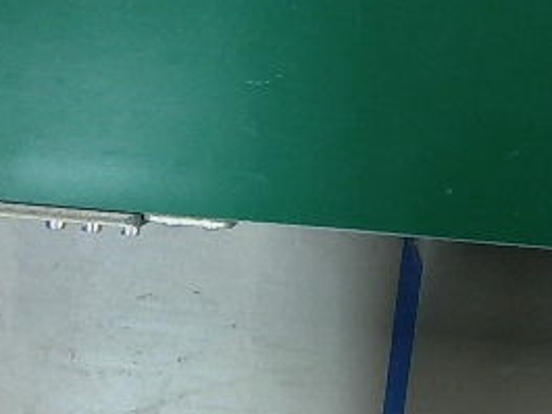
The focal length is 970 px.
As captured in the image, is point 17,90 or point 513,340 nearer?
point 17,90

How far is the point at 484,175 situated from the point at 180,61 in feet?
0.394

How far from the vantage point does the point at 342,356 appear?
44.0cm

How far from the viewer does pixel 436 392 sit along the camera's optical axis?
0.439 m

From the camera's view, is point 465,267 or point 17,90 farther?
point 465,267

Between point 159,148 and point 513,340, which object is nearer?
point 159,148

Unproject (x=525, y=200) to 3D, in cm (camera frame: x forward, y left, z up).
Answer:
(35.9, -9.4, 0.3)

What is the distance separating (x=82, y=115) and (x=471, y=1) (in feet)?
0.488

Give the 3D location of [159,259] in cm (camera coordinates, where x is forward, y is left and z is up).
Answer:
(44.2, 5.2, -2.4)

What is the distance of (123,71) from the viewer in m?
0.366

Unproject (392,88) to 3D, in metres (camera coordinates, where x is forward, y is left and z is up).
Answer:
(0.359, -0.043, 0.044)

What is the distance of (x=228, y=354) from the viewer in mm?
444

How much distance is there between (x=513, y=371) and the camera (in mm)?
435

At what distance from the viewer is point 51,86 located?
36.8 cm

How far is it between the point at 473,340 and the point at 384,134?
0.126 m

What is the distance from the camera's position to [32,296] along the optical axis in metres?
0.449

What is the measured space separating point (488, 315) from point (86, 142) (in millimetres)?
192

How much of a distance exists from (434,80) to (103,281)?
18.1cm

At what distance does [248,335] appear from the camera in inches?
17.44

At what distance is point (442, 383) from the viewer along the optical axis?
0.438m

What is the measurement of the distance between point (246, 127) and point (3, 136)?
90mm
